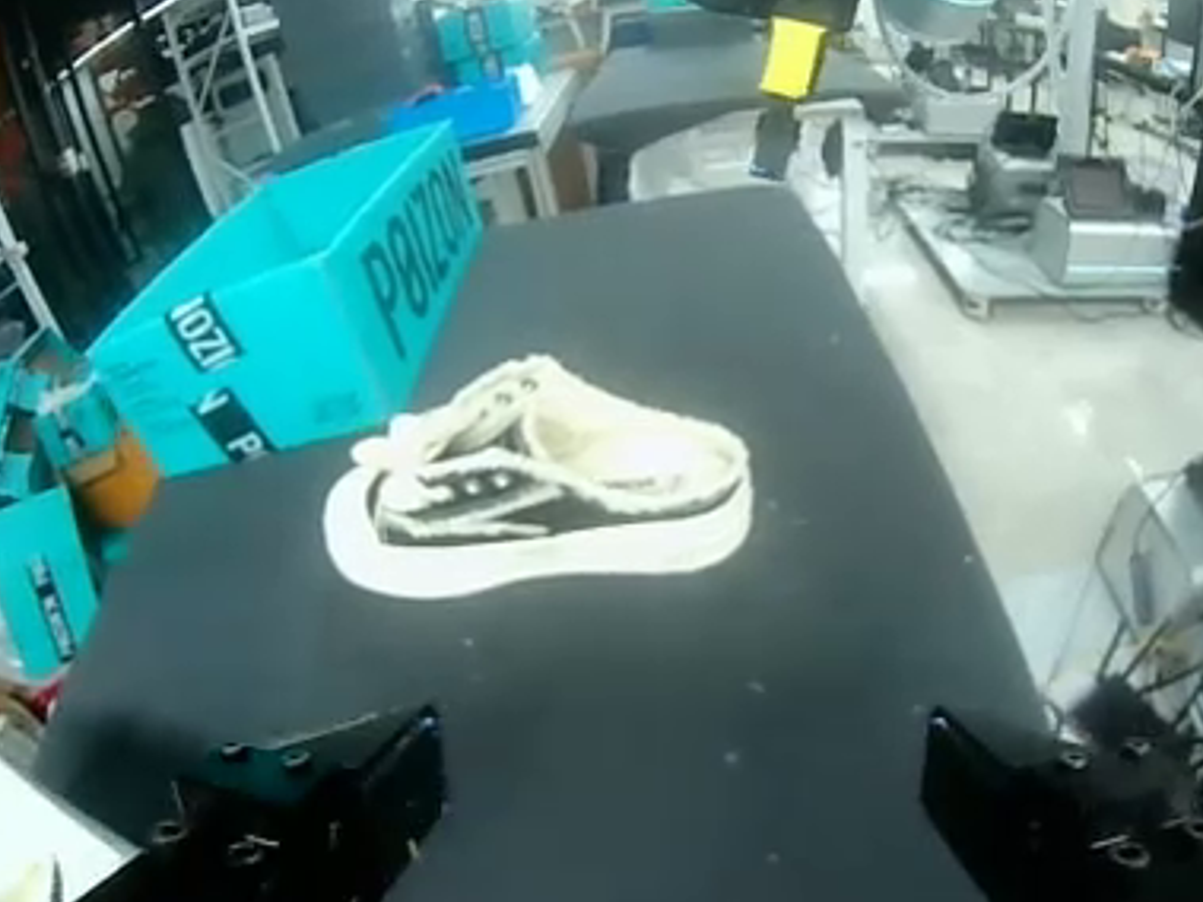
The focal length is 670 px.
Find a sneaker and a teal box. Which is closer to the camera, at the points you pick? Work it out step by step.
Sneaker: at (538, 477), depth ≈ 30.9 cm
Teal box: at (284, 335), depth ≈ 43.6 cm
Depths: 30.9 < 43.6
Closer: sneaker
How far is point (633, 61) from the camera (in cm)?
173.9
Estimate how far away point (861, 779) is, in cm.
27.2
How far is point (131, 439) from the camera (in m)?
1.22
